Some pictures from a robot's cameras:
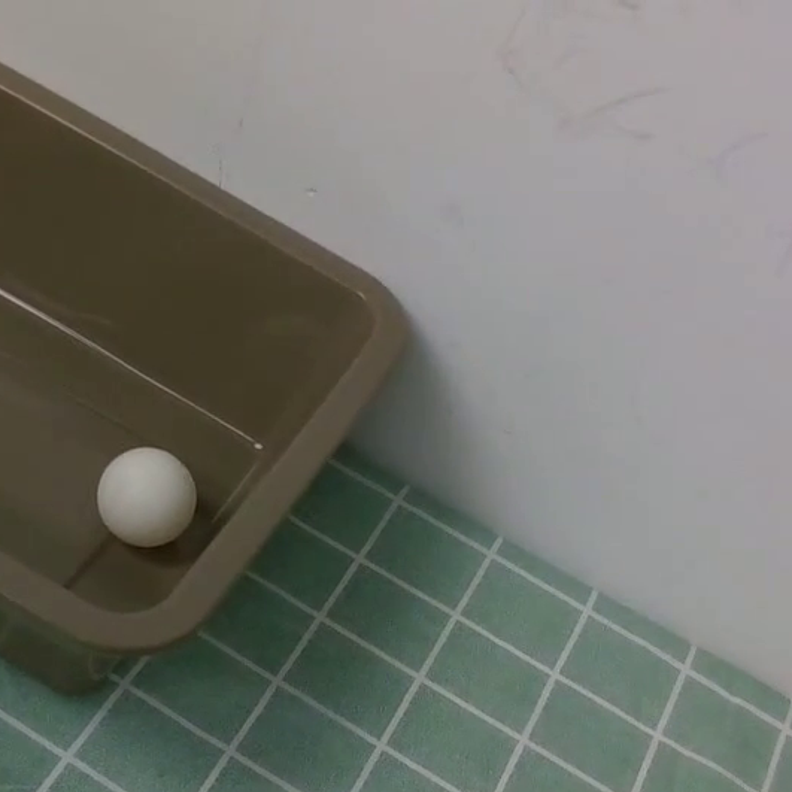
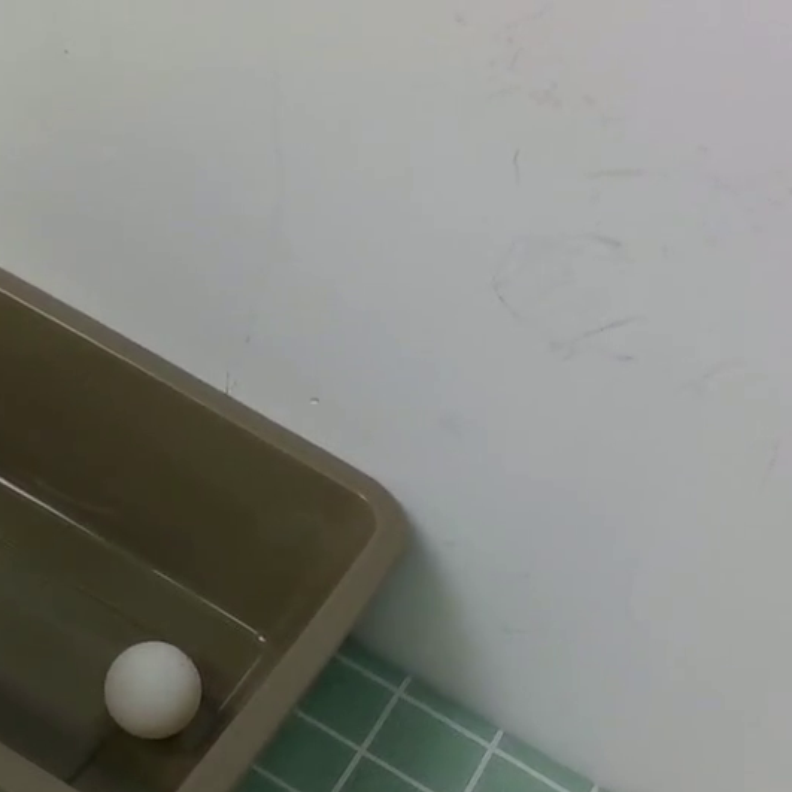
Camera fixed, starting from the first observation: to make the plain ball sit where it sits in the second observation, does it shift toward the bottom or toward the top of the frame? toward the bottom
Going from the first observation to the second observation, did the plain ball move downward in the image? yes
